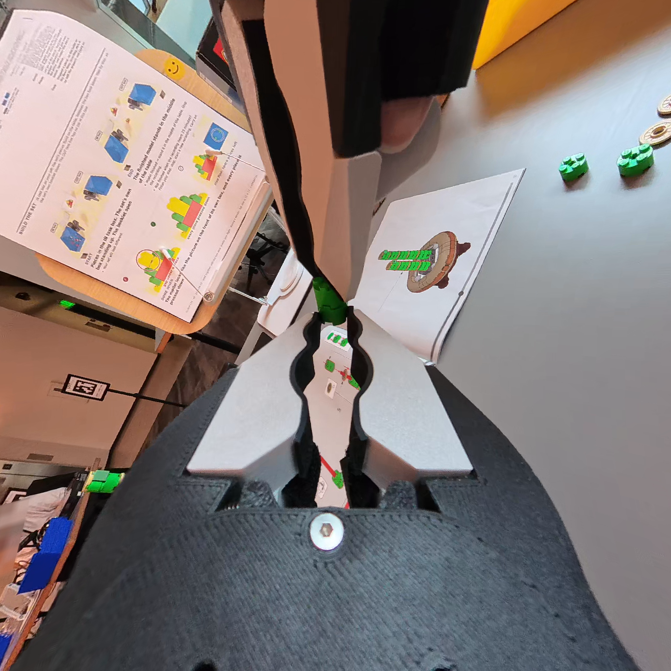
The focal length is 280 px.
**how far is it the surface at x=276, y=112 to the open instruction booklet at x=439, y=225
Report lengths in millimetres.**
254 mm

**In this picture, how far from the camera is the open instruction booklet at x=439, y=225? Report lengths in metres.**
0.310 m

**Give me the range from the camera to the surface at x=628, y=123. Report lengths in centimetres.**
20.3 cm

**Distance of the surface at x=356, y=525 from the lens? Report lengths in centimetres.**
5.1 cm

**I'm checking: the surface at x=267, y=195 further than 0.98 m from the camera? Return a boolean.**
false

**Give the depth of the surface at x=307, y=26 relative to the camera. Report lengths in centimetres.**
6.2 cm

